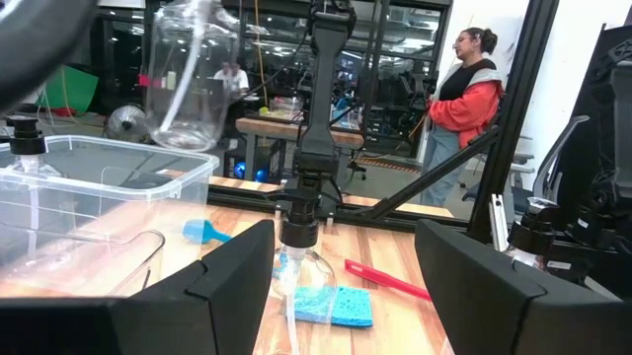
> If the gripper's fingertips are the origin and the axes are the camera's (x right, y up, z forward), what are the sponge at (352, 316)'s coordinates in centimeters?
(2.9, -14.0, 26.4)
